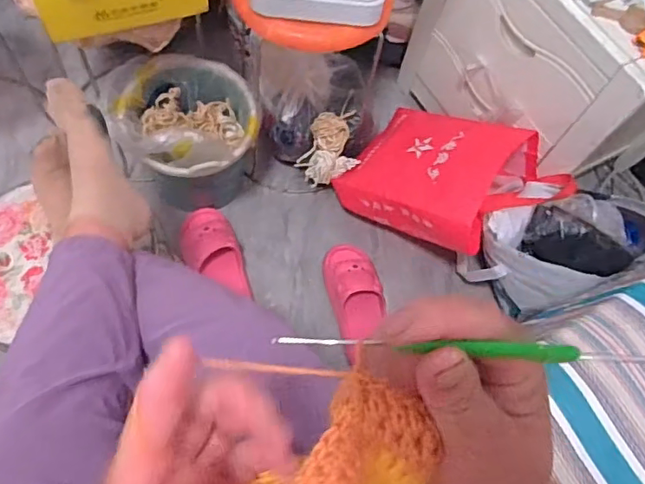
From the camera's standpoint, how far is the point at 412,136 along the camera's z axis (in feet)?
3.69

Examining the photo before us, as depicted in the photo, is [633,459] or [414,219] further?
[414,219]

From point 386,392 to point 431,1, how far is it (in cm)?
116.9

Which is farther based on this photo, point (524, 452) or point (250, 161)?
point (250, 161)

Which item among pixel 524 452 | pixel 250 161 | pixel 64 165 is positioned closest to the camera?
pixel 524 452

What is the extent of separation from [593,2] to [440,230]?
460 mm

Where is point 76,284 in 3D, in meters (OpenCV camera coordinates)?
(-0.257, 0.045, 0.562)

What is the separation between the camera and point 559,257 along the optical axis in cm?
95.5

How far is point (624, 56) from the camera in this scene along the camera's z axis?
873 mm

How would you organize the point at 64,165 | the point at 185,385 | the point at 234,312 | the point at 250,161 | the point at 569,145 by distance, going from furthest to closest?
the point at 250,161 → the point at 569,145 → the point at 64,165 → the point at 234,312 → the point at 185,385

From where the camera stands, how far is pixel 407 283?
3.852 ft

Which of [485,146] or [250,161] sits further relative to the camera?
[250,161]

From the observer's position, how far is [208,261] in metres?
1.05

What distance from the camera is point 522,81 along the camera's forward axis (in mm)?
1048

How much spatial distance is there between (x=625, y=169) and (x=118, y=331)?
131.4 cm

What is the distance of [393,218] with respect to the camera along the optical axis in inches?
43.03

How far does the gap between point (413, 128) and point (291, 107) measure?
0.27 meters

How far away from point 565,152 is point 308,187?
53.4 centimetres

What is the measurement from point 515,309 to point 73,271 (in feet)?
2.79

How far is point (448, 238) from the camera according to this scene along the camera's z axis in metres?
1.00

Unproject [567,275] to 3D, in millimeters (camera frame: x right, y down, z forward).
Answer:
(437, 60, 957)

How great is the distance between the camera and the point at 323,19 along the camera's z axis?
883mm

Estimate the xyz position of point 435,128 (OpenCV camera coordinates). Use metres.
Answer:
(0.238, -0.238, 1.131)
